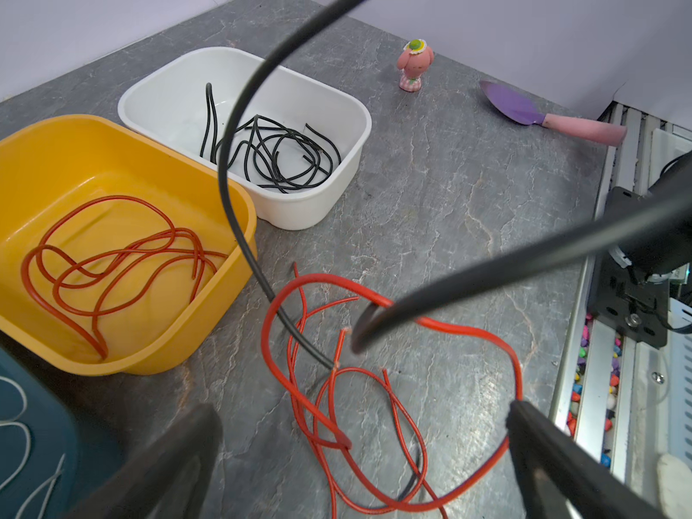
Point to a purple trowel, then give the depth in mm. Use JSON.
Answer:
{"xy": [517, 104], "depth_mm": 443}

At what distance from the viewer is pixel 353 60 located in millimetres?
491

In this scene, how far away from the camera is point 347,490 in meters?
0.212

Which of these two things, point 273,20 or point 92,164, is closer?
point 92,164

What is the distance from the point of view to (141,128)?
11.23 inches

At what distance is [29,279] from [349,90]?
42.4 centimetres

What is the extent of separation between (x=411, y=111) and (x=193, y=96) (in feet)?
0.971

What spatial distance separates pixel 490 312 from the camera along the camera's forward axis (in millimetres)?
283

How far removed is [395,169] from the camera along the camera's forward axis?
1.216 feet

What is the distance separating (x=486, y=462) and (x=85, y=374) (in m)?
0.279

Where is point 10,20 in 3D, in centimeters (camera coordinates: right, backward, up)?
(-43.2, -39.2, 28.9)

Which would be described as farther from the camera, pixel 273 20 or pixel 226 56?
pixel 273 20

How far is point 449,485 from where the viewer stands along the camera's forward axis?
8.48 inches

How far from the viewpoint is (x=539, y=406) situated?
0.800 ft

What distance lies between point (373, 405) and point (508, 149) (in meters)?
0.369

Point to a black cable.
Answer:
[224, 180]

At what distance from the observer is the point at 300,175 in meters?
0.347

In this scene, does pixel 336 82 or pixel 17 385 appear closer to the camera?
pixel 17 385

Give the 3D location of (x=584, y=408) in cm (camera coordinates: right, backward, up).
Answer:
(20.9, -24.7, -12.2)
